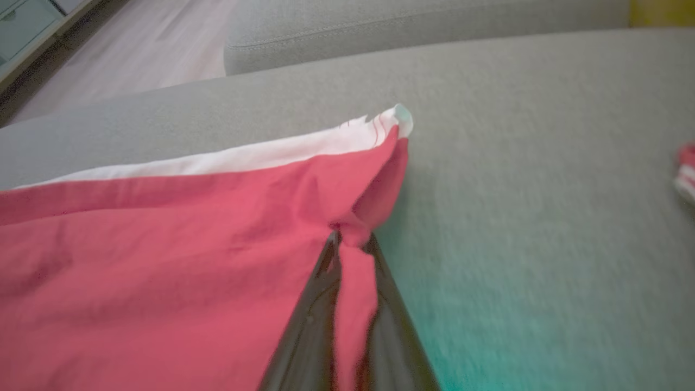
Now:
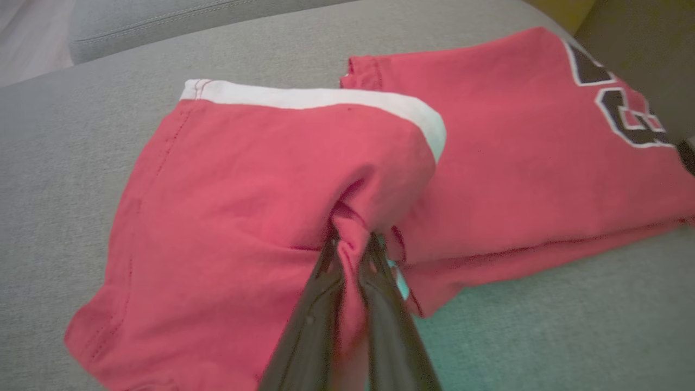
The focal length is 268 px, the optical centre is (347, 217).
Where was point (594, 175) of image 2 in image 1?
out of view
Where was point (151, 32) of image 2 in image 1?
[311, 45]
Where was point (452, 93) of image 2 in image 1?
out of view
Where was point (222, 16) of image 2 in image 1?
[395, 31]
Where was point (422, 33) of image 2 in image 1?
out of view
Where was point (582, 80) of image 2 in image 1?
out of view
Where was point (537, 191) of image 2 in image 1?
out of view
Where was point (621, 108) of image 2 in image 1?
out of view
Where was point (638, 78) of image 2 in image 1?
out of view
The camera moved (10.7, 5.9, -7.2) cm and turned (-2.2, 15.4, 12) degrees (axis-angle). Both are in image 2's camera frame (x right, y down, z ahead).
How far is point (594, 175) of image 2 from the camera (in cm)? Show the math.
Same point in image 1: out of view, so can't triangulate
Depth ≈ 16.5 cm
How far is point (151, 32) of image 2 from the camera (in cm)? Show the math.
Same point in image 1: (311, 45)
Lens distortion: too large to triangulate
Depth ≈ 38.0 cm
